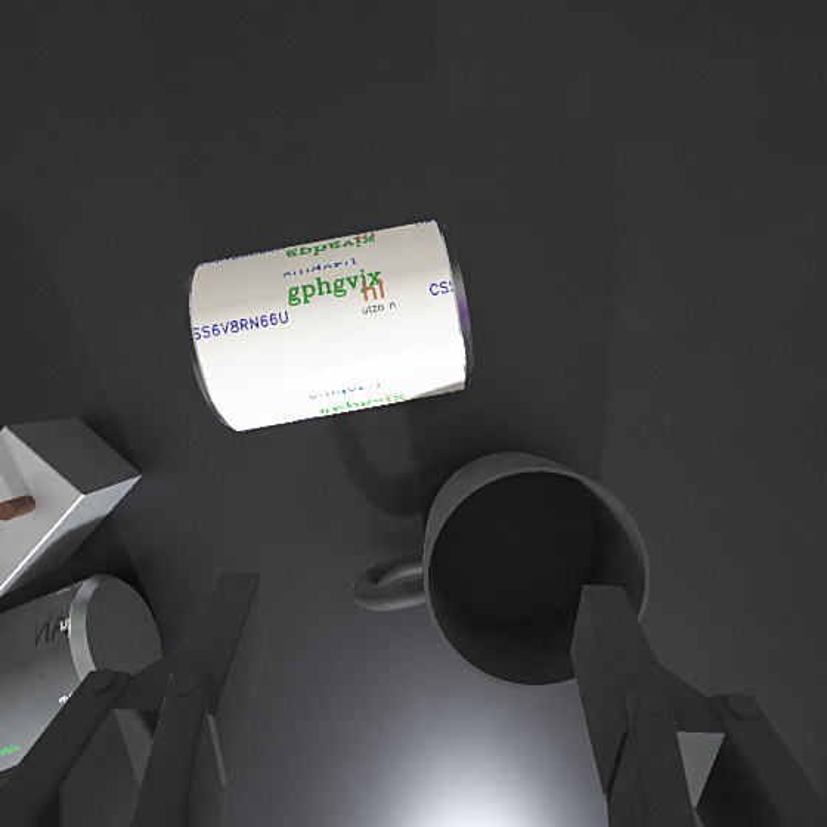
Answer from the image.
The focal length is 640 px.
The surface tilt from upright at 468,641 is 1°.
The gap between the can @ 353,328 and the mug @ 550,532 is 3.4 cm.
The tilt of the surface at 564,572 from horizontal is 0°.
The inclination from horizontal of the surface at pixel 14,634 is 50°.
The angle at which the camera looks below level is 87°.
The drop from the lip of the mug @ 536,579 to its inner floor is 6.4 cm.
